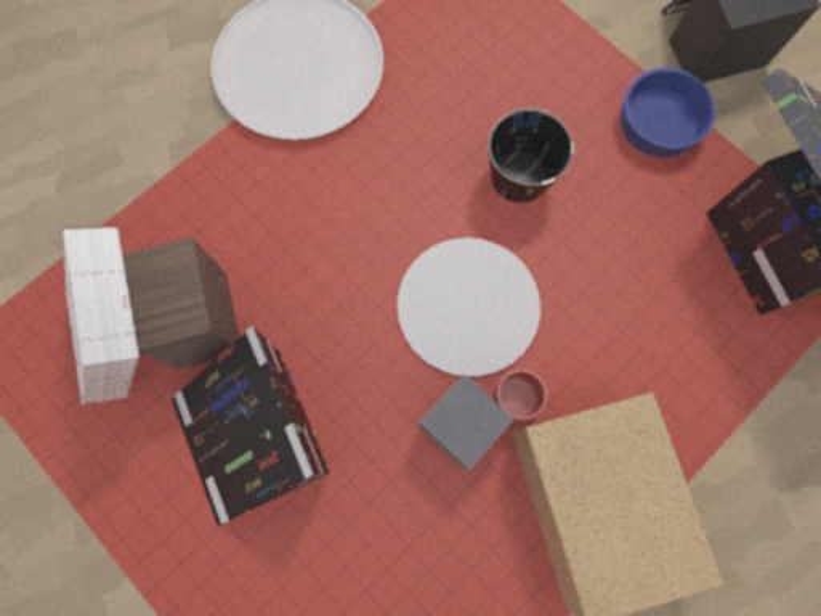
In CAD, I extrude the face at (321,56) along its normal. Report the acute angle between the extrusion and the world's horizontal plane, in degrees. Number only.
90

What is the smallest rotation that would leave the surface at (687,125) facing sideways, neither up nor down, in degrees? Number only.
89

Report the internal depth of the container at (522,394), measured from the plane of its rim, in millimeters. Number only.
24

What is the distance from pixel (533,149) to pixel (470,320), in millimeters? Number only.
143

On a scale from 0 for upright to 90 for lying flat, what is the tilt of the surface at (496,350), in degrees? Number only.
90

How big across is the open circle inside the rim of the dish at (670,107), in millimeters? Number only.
63

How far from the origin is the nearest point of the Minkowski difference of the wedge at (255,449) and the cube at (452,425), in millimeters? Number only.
68

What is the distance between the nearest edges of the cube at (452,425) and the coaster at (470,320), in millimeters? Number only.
5

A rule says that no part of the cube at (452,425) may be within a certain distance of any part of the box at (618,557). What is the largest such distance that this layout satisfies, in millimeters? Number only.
8

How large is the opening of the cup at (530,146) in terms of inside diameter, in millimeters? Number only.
56

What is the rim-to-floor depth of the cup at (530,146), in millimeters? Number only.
45

